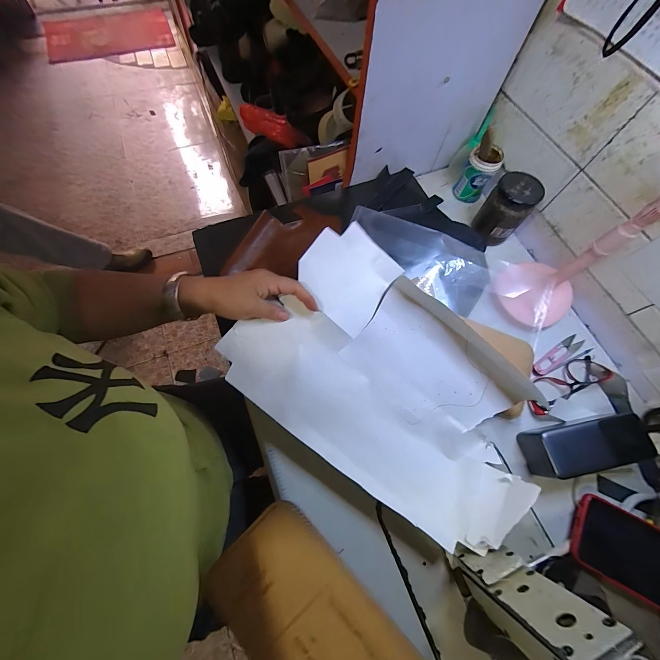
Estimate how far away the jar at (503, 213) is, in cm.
45.8
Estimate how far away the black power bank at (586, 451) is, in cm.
35.9
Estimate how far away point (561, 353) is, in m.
0.423
